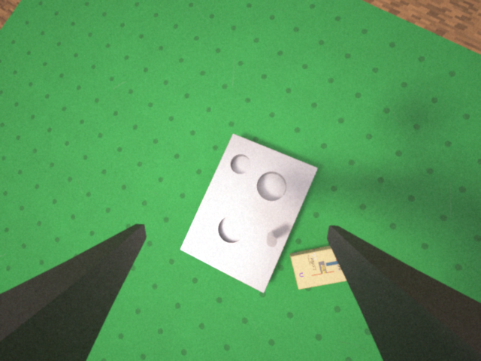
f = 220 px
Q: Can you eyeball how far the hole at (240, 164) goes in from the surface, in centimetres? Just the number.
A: 1.5
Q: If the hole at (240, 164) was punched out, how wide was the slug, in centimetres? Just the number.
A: 2.7
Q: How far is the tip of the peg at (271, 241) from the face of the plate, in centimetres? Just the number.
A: 3.8
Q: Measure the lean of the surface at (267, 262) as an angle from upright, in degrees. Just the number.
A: 90
